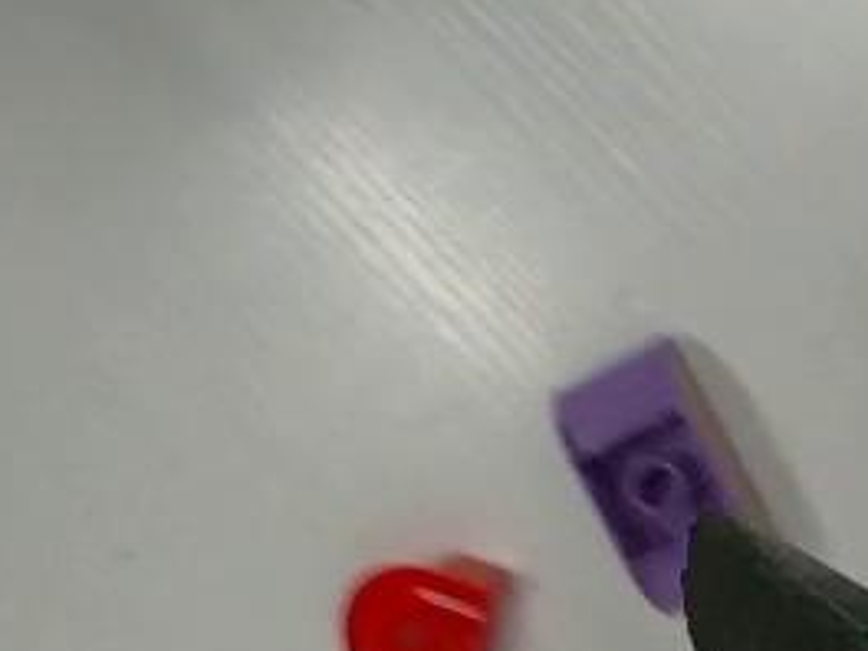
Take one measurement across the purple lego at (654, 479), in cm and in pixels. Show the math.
Actual size ≈ 3.3 cm
Edge pixels: (600, 508), (725, 443)
Size in pixels = √((725 - 600)² + (508 - 443)²) = 141 px
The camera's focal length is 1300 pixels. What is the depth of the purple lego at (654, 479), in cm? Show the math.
Depth = focal length × actual size / size in pixels = 1300 × 3.3 / 141 = 30.4 cm
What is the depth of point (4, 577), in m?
0.424
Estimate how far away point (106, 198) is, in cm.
38.9
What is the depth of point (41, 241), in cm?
40.2
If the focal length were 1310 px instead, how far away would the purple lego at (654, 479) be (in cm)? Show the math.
Depth = focal length × actual size / size in pixels = 1310 × 3.3 / 141 = 30.7 cm
